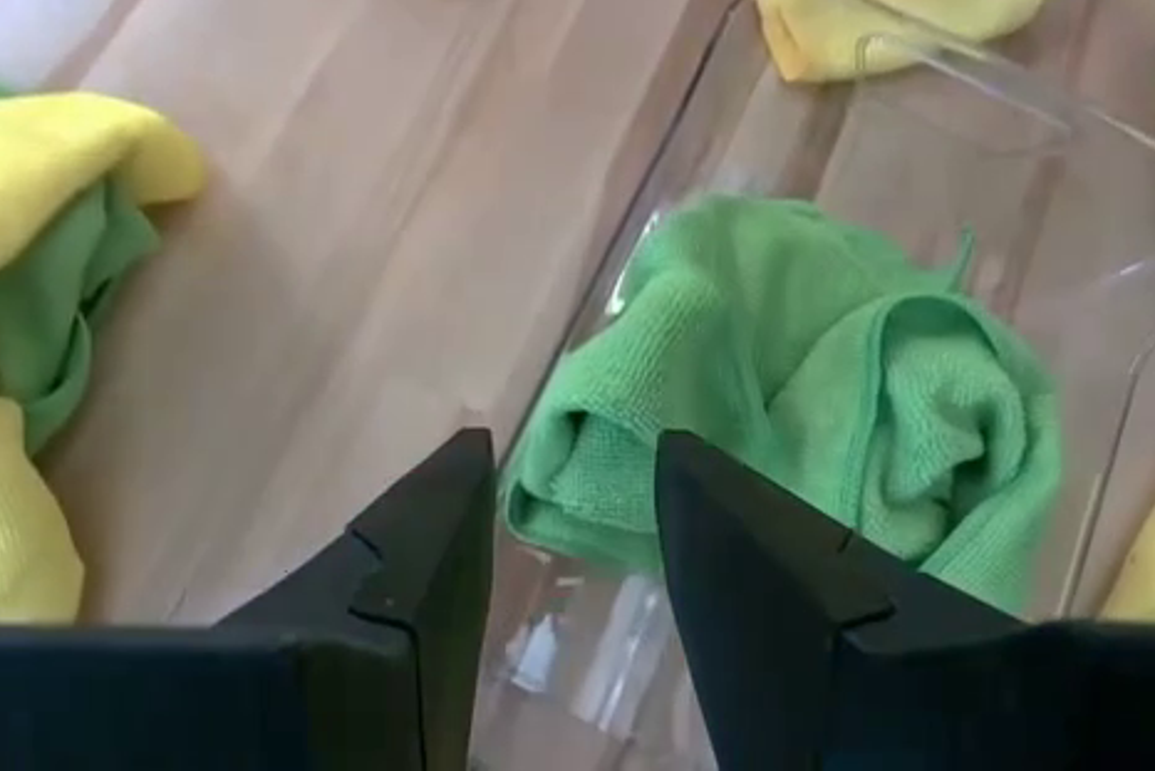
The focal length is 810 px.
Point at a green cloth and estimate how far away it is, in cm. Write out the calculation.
Location: (789, 345)
Edges: (558, 369), (1056, 421)
Apparent size = √((1056 − 558)² + (421 − 369)²) = 501 px
True size ≈ 15.4 cm
Depth = focal length × true size / apparent size = 810 × 15.4 / 501 = 24.9 cm
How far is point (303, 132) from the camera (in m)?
0.347
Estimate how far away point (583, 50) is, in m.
0.366
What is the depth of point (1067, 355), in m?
0.342
